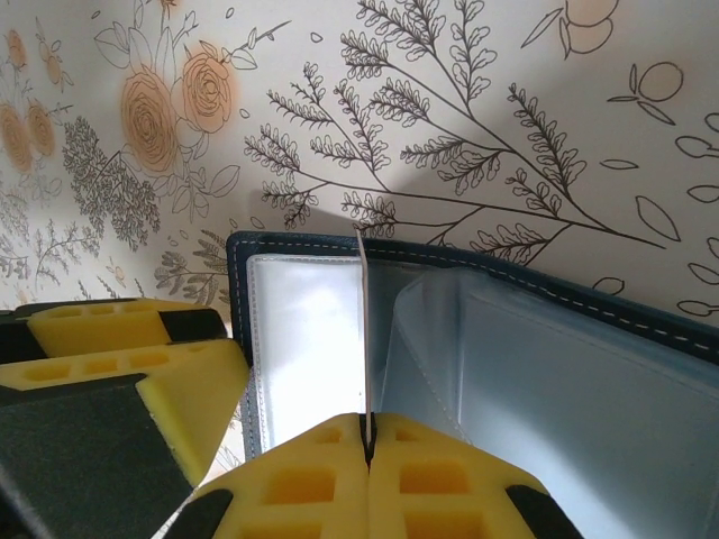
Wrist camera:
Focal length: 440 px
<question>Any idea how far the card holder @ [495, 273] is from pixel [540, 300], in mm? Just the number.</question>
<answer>12</answer>
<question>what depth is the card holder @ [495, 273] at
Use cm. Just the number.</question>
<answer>11</answer>
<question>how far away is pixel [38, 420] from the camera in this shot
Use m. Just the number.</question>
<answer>0.10</answer>
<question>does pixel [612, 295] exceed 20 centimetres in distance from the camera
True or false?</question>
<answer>False</answer>
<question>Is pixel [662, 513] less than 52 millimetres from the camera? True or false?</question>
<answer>False</answer>
